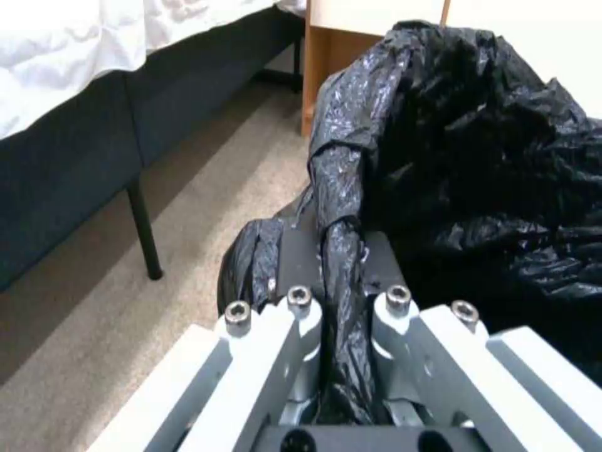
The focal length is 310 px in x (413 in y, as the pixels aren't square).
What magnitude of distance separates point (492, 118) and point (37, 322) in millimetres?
715

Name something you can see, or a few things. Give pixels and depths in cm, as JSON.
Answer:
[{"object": "bag", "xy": [338, 295], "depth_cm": 9.5}]

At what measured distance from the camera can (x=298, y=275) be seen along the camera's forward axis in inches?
4.07

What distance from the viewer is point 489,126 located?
159 millimetres

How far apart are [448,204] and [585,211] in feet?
0.23

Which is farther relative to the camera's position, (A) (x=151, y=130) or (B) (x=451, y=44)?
(A) (x=151, y=130)

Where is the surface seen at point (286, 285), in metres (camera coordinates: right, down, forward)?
(-0.004, 0.015, 0.100)

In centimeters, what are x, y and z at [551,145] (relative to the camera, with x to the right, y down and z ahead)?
(13.4, -3.1, 16.1)

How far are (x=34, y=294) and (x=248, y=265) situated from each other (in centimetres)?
66.9

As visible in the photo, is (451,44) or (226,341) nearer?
(226,341)

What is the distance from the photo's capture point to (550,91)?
16.2 centimetres

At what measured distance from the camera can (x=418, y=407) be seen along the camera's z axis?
0.09 metres

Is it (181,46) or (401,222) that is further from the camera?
(181,46)

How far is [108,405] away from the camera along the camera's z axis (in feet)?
1.53

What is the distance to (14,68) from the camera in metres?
0.26

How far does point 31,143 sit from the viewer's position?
0.33m

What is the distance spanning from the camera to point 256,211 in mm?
792

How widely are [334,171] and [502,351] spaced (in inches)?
2.52
